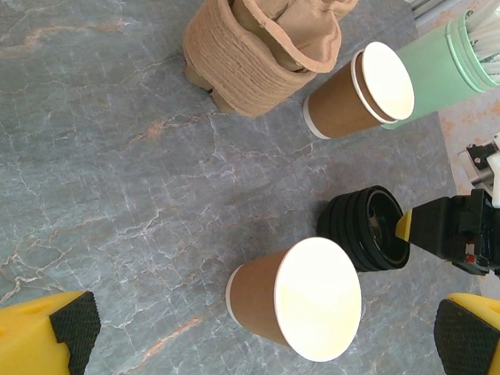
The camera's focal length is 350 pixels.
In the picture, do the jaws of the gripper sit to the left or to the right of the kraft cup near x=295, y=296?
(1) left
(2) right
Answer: (1)
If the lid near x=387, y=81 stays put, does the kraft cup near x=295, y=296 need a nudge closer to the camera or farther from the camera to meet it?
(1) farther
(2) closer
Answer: (1)
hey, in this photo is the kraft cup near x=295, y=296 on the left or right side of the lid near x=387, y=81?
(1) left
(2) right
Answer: (1)
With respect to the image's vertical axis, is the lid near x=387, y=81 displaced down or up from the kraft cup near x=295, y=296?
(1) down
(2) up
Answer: (2)
